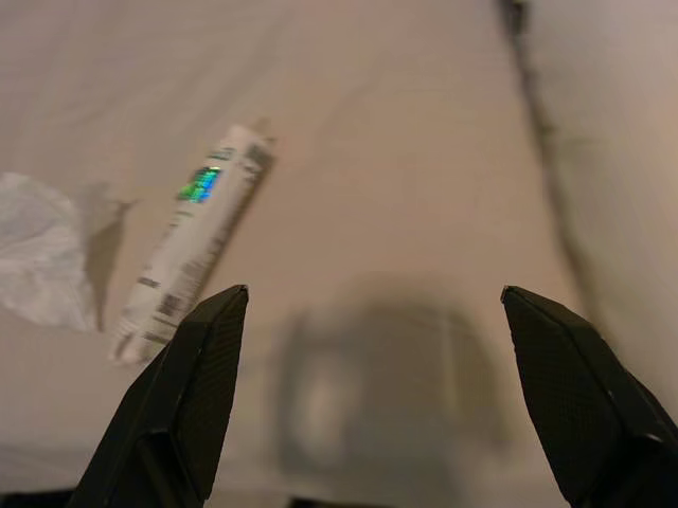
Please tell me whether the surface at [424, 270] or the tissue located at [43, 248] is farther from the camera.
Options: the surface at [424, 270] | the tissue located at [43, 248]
the tissue located at [43, 248]
